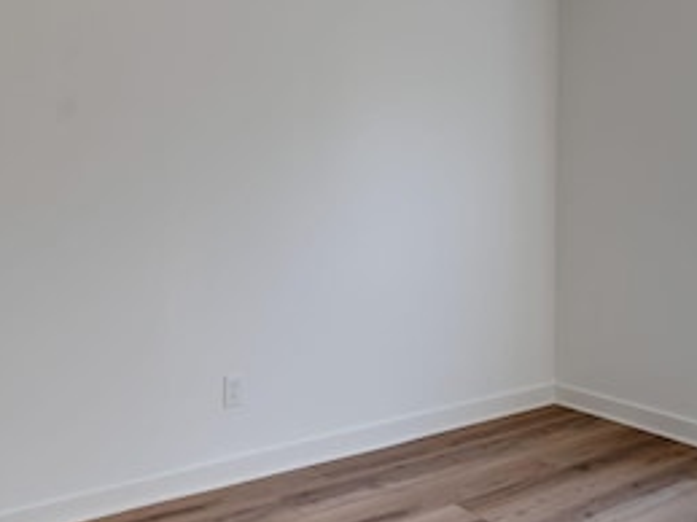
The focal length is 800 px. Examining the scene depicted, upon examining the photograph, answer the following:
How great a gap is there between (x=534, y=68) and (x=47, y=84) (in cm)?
238

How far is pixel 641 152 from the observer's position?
3682 millimetres

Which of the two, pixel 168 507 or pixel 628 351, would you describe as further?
pixel 628 351

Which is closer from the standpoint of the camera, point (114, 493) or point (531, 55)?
point (114, 493)

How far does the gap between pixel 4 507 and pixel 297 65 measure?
1933 mm

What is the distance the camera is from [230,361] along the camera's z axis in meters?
3.21

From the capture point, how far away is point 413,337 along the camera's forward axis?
146 inches

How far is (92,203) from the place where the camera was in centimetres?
287

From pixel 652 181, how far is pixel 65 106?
255 cm

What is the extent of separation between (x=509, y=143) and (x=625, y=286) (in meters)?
0.91

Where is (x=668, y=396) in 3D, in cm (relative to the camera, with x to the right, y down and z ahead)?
(150, 63, 366)

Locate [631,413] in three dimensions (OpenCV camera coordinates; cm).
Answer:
(138, 73, 383)

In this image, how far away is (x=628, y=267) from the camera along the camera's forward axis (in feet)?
12.5

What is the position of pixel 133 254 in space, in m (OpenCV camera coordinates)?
(-0.77, -0.03, 2.97)

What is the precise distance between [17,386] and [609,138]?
9.22 ft

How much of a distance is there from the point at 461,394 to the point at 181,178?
1.75 meters

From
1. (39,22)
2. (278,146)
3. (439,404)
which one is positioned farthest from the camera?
(439,404)

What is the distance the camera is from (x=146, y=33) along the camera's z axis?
292 centimetres

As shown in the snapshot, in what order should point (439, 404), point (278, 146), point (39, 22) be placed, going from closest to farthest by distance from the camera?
1. point (39, 22)
2. point (278, 146)
3. point (439, 404)

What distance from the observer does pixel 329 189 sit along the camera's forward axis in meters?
3.41

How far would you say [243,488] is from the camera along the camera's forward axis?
3.20 m

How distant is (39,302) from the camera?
9.21ft

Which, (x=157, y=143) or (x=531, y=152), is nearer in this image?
(x=157, y=143)
